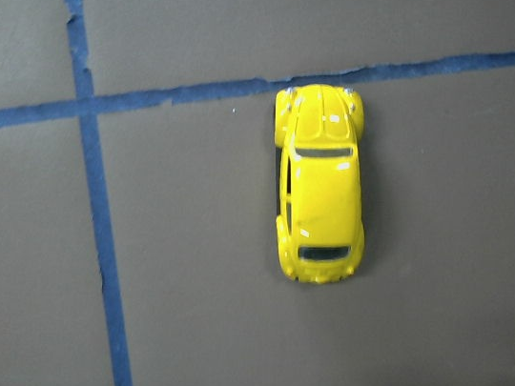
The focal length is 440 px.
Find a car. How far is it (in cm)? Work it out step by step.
Position in the image: (318, 116)
Opposite edges: (319, 85), (319, 283)
Size in the image = 283 − 85 = 198 px
Real size ≈ 10.5 cm
Depth = focal length × real size ÷ size in the image = 440 × 10.5 ÷ 198 = 23.3 cm
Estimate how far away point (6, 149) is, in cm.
24.5
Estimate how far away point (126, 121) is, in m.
0.248
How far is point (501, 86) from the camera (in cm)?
25.9
